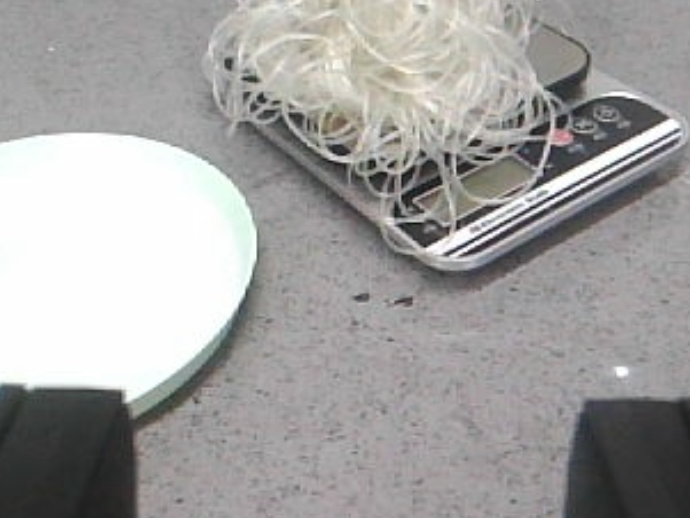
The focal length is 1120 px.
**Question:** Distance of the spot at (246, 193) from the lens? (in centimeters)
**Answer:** Somewhere near 50.7 centimeters.

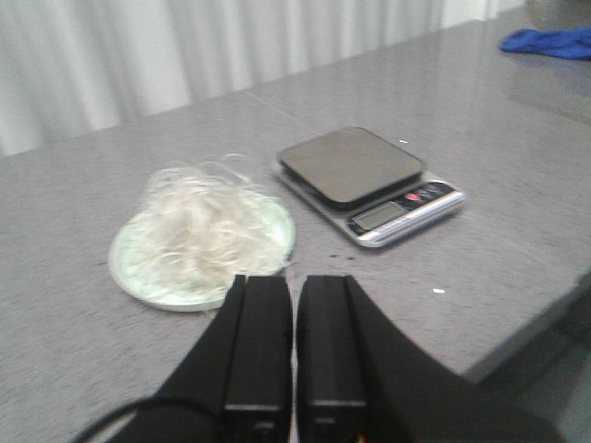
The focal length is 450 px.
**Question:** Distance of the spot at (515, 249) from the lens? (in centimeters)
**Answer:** Somewhere near 45.4 centimeters.

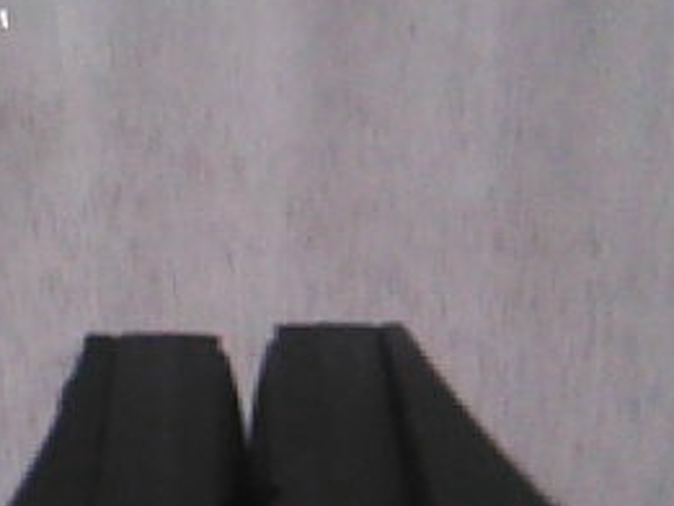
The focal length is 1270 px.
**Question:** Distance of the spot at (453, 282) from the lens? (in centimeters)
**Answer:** Somewhere near 38.6 centimeters.

